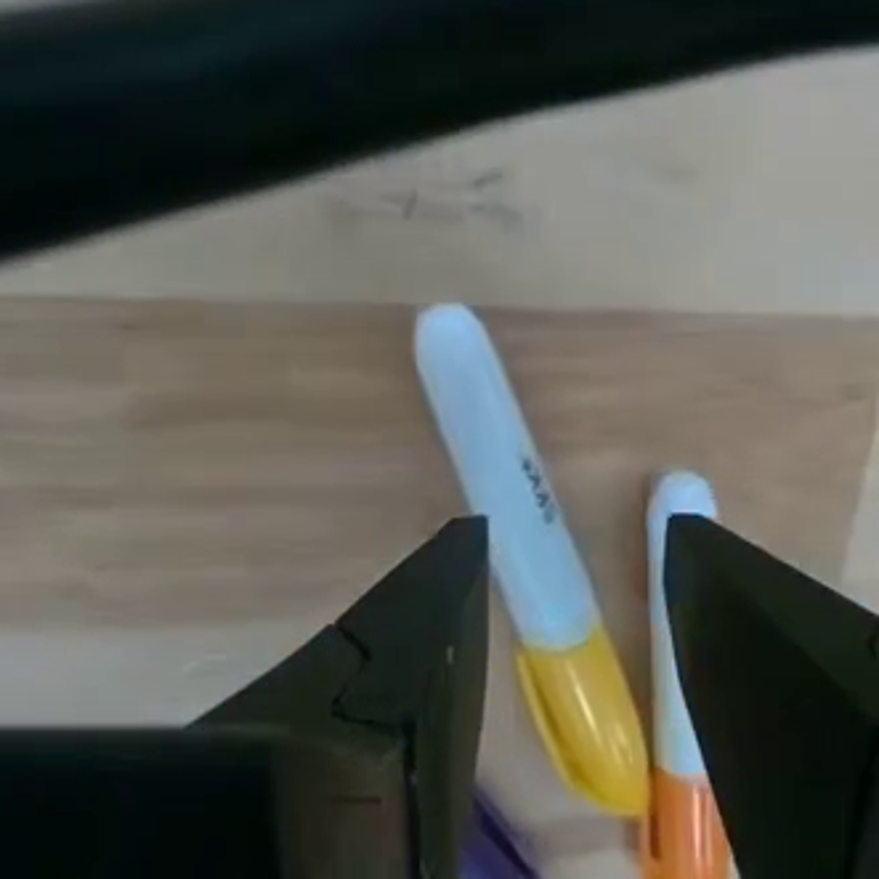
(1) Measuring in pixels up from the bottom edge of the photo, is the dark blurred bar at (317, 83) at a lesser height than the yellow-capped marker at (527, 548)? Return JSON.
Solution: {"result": "no"}
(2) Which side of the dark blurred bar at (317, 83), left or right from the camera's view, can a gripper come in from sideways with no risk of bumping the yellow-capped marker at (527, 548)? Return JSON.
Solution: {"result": "left"}
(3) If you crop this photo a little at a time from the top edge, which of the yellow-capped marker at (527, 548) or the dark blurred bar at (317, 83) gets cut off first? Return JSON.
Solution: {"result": "the dark blurred bar"}
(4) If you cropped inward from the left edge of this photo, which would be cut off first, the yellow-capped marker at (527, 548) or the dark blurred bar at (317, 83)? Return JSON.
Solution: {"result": "the dark blurred bar"}
